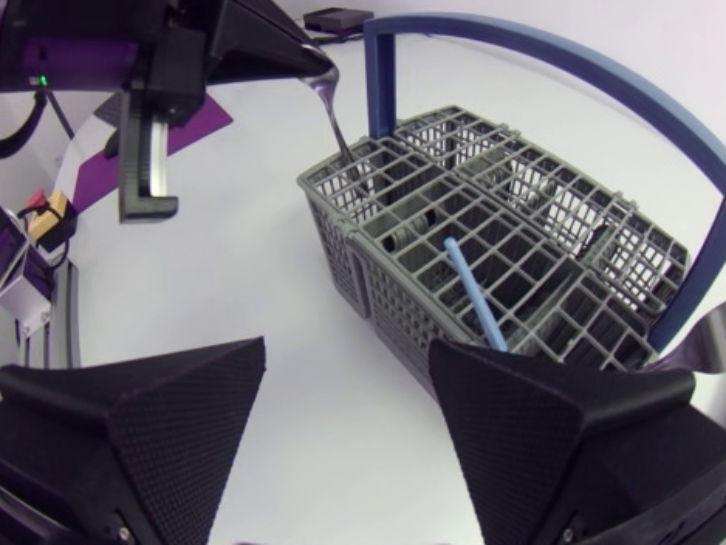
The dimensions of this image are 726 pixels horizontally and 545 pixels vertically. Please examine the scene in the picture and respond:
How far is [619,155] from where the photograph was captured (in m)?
0.387

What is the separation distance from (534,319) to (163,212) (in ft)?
0.517

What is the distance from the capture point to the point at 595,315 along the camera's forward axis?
137 mm

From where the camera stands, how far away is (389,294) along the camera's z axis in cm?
20.0

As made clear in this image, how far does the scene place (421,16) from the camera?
0.454ft

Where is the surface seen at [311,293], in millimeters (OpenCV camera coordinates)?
(-45, 19, 311)

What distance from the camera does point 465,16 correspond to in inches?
4.88

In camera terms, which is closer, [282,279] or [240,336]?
[240,336]

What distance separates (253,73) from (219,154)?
1.256ft

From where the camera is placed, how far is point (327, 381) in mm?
259

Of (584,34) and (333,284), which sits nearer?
(333,284)

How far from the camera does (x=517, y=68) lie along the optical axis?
58.3 cm

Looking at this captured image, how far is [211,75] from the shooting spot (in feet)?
0.467

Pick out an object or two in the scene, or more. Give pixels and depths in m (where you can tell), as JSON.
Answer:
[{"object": "arched blue handle", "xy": [567, 64], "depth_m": 0.094}, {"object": "cutlery basket", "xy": [389, 296]}]

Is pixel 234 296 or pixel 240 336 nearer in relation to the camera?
pixel 240 336

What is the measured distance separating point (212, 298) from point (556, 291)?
11.48 inches

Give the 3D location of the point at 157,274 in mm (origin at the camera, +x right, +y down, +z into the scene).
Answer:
(-231, 5, 348)

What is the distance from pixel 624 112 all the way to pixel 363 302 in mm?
603
